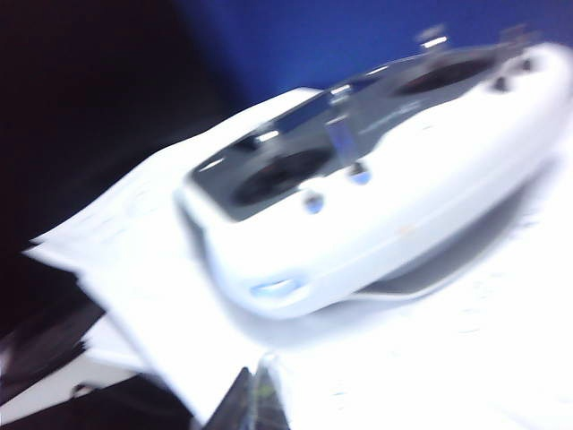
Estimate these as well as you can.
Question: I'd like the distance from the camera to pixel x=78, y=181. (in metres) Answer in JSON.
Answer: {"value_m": 0.421}

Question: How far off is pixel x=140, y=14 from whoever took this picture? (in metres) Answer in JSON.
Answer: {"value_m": 0.400}

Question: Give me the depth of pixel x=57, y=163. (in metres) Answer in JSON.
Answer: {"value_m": 0.407}

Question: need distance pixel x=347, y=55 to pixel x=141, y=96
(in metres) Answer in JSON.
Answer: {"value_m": 0.216}

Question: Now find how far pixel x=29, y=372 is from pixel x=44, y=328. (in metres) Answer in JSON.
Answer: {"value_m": 0.066}

